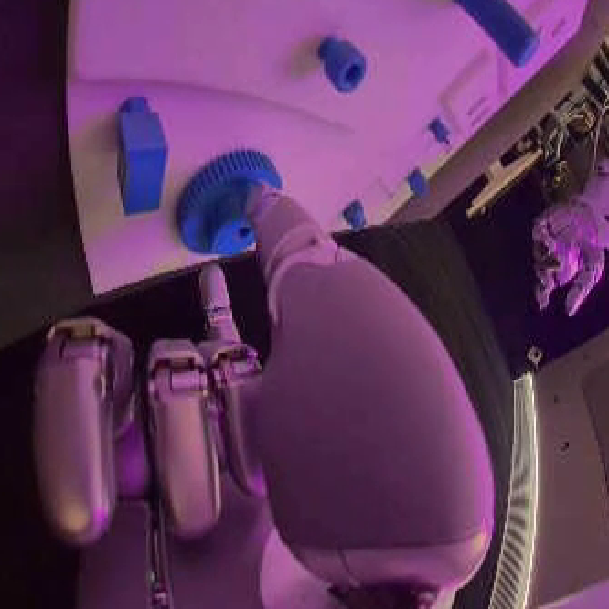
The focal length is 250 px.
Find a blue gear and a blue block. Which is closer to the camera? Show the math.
Blue gear: pixel (225, 202), depth ≈ 11.2 cm
Blue block: pixel (143, 152), depth ≈ 5.6 cm
Depths: 5.6 < 11.2
Answer: blue block
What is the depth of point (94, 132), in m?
0.059
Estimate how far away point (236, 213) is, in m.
0.112
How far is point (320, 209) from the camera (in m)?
0.208
